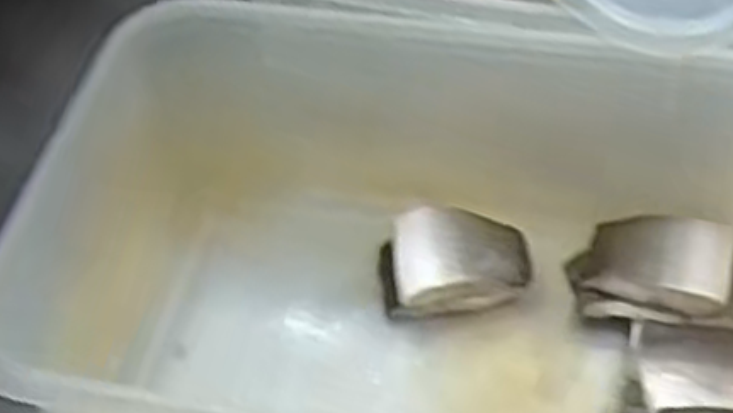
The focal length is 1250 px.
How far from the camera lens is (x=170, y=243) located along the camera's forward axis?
23.31 inches

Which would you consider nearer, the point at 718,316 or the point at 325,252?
the point at 718,316

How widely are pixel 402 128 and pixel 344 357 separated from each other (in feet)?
0.380

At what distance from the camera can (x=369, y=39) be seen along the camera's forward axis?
0.570 meters

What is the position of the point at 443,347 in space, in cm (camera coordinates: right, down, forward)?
(3.5, 6.4, 56.6)

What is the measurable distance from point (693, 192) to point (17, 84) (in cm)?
42.3

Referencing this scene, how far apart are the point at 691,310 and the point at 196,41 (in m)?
0.258

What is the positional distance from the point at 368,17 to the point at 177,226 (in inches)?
5.25

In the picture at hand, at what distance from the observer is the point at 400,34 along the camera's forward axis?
0.568 meters

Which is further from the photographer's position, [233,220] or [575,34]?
[233,220]

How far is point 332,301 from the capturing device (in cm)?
58.6

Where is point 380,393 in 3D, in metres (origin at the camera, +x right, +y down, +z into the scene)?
(0.006, 0.082, 0.549)

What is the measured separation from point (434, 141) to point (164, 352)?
0.162 meters

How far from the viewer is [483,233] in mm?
580

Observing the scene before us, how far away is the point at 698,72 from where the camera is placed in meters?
0.527

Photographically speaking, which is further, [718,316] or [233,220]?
[233,220]

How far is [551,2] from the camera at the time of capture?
1.830 feet

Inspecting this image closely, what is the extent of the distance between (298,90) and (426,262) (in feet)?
0.339

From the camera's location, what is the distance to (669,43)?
1.736ft

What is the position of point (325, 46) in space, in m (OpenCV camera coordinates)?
(-0.018, -0.072, 0.574)

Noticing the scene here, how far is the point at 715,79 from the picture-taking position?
1.724 feet
